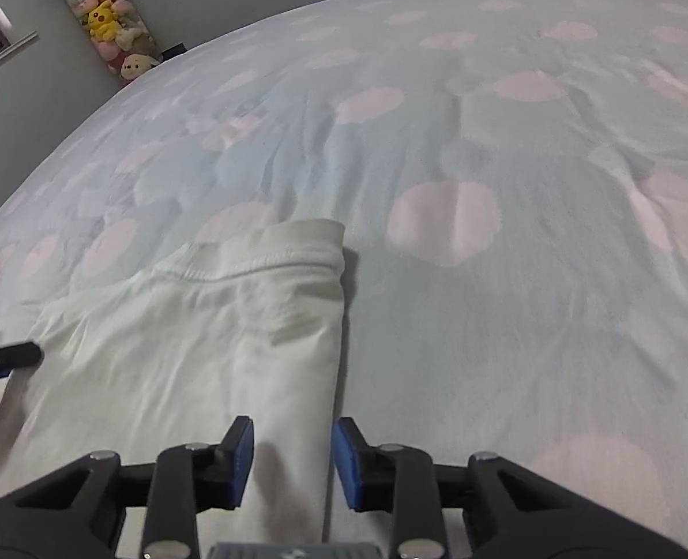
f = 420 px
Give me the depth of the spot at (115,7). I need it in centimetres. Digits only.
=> 151.8
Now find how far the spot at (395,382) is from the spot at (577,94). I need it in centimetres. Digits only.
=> 28.2
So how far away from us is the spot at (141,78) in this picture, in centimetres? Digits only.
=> 102.1
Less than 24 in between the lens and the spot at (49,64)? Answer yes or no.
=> no
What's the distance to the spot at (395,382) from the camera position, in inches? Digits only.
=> 7.3
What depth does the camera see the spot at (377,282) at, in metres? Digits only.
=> 0.227
